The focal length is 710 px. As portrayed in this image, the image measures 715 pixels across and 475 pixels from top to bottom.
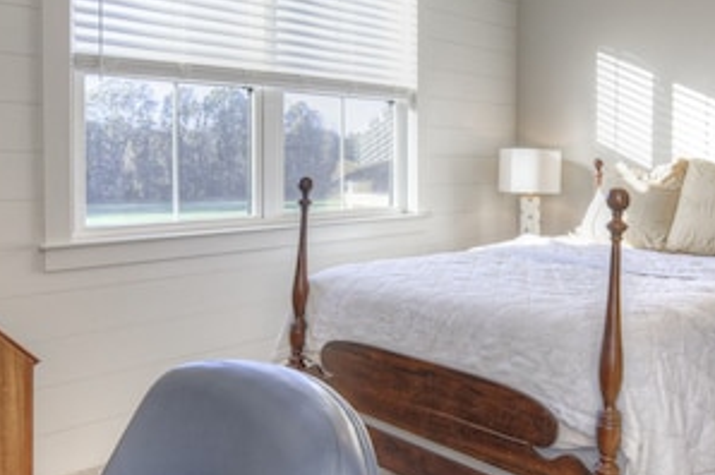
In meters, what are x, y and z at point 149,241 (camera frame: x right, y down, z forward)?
(-0.87, 0.00, 3.38)

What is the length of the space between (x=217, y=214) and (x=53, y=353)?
90 centimetres

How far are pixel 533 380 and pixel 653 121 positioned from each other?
2672 millimetres

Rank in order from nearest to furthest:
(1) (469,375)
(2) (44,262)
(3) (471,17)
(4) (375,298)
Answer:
(1) (469,375), (4) (375,298), (2) (44,262), (3) (471,17)

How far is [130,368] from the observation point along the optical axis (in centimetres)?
340

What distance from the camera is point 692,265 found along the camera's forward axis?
9.59 ft

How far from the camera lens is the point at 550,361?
2.01 m

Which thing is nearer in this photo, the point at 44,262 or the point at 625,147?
the point at 44,262

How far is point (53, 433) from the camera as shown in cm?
323

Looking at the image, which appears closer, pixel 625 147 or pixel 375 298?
pixel 375 298

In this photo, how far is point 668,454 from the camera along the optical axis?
1803 mm

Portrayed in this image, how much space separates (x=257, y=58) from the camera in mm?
3669

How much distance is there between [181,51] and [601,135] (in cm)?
259

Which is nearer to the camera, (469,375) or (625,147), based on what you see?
(469,375)

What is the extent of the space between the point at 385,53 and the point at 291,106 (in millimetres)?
706

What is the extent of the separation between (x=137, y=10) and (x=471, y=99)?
7.11ft

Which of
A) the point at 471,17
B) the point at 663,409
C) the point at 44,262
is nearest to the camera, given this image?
the point at 663,409

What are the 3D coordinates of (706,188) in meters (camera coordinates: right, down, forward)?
(1.78, -0.24, 3.32)

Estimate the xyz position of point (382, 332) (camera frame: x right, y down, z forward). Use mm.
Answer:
(110, 335, 2624)

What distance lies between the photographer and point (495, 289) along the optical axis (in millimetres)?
2506

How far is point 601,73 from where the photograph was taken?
4.38m

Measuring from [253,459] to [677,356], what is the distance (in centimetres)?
139

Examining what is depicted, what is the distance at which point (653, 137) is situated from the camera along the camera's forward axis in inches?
161
